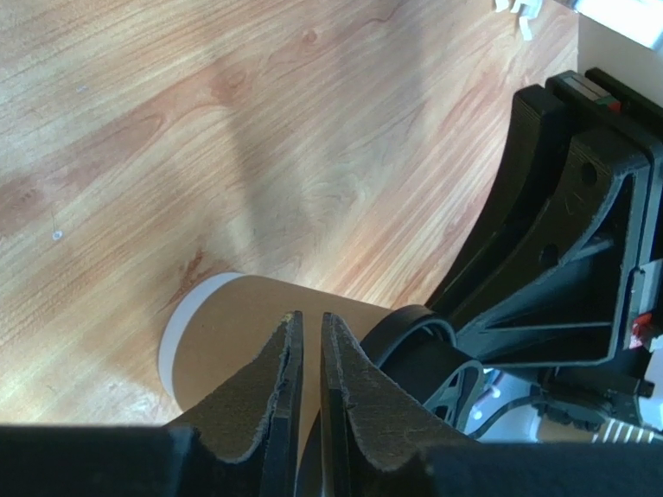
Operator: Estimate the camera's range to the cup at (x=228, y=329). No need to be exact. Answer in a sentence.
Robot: In camera coordinates, the cup at (x=228, y=329) has a depth of 0.20 metres.
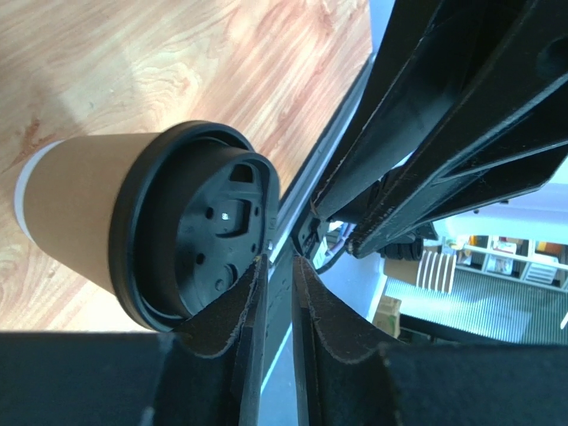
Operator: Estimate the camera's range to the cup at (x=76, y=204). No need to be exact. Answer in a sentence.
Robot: In camera coordinates, the cup at (x=76, y=204) has a depth of 0.14 metres.
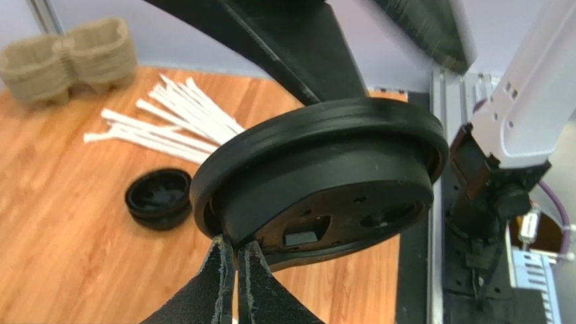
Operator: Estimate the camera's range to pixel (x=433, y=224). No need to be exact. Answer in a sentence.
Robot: In camera coordinates, pixel (x=433, y=224) has a depth of 0.56 metres.
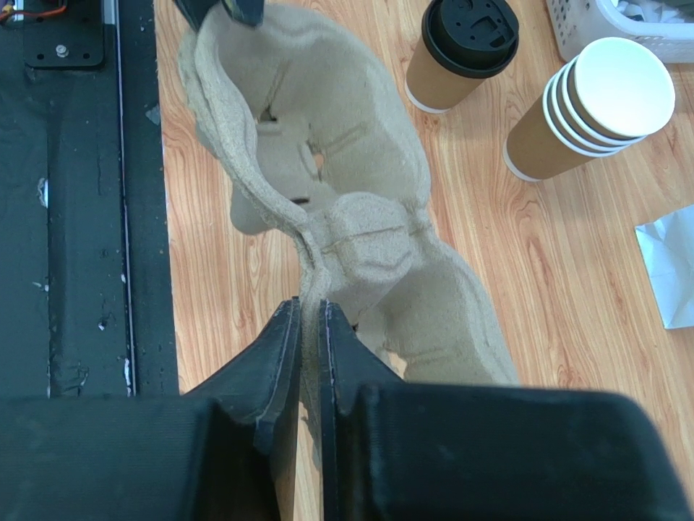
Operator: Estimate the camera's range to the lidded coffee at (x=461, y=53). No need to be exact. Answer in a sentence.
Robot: In camera coordinates, the lidded coffee at (x=461, y=53) has a depth of 0.40 metres.
